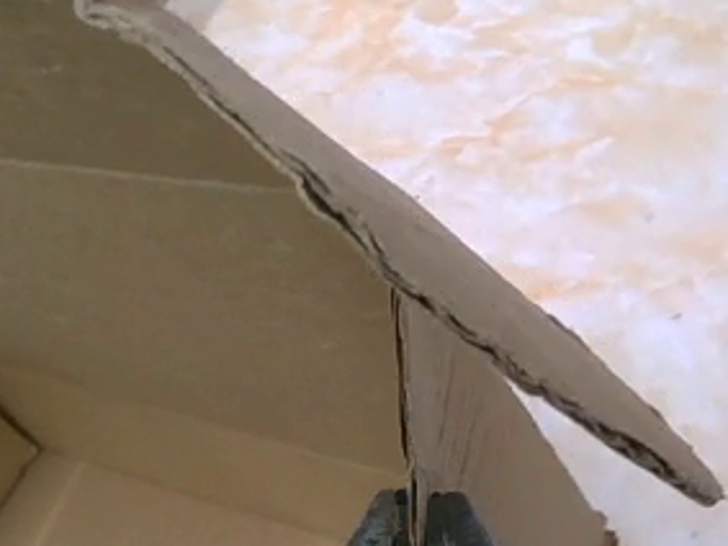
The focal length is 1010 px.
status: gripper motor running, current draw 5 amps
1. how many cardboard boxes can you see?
just one
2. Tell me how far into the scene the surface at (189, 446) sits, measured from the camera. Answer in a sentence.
The surface at (189, 446) appears at a camera distance of 339 millimetres.
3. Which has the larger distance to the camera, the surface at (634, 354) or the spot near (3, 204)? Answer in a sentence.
Comparing how far the surface at (634, 354) and the spot near (3, 204) are from the camera, the farther is the surface at (634, 354).
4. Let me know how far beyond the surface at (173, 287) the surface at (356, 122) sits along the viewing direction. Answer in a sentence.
The depth of the surface at (356, 122) exceeds that of the surface at (173, 287) by 301 millimetres.
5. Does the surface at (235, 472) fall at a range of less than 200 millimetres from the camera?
no
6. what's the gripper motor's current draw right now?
the gripper motor is drawing 5 amps.
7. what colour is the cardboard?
the cardboard is brown.
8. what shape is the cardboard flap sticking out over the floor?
long and narrow
